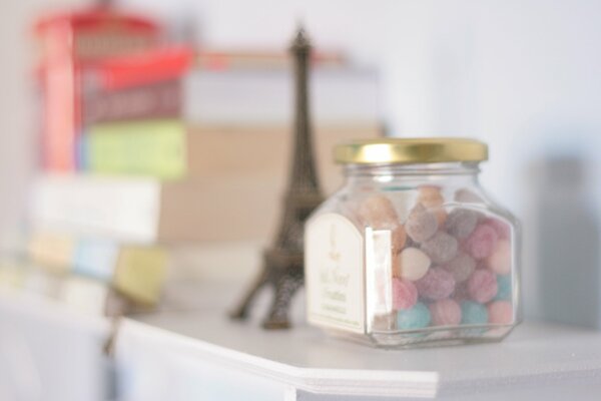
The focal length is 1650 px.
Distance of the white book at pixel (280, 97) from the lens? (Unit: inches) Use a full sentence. The depth of the white book at pixel (280, 97) is 35.7 inches.
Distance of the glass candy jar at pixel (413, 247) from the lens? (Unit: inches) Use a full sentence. The depth of the glass candy jar at pixel (413, 247) is 26.9 inches.
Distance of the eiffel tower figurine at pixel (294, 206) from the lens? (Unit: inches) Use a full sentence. The depth of the eiffel tower figurine at pixel (294, 206) is 30.8 inches.
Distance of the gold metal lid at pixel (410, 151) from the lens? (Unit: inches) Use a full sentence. The depth of the gold metal lid at pixel (410, 151) is 27.2 inches.
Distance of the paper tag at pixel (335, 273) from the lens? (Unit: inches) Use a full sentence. The depth of the paper tag at pixel (335, 273) is 28.0 inches.
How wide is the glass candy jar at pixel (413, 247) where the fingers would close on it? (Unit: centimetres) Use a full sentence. The real width of the glass candy jar at pixel (413, 247) is roughly 9.9 centimetres.
